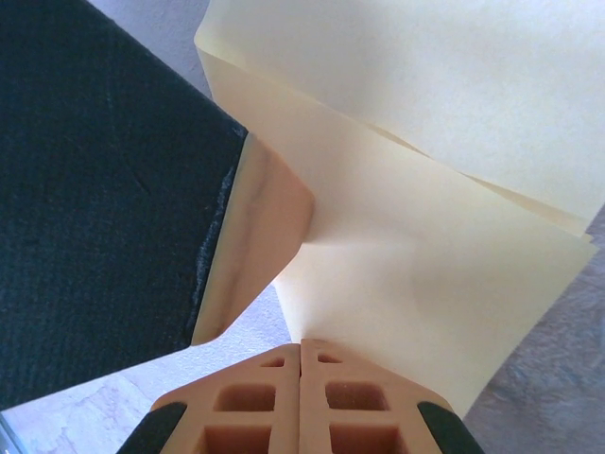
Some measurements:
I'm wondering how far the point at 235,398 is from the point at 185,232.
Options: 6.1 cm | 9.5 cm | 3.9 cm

3.9 cm

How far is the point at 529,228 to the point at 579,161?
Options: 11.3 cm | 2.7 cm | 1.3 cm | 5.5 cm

1.3 cm

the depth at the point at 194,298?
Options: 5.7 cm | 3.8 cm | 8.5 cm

5.7 cm

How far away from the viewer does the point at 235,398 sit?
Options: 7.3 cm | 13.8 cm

7.3 cm

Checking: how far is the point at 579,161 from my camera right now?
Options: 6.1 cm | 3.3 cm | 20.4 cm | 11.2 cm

6.1 cm

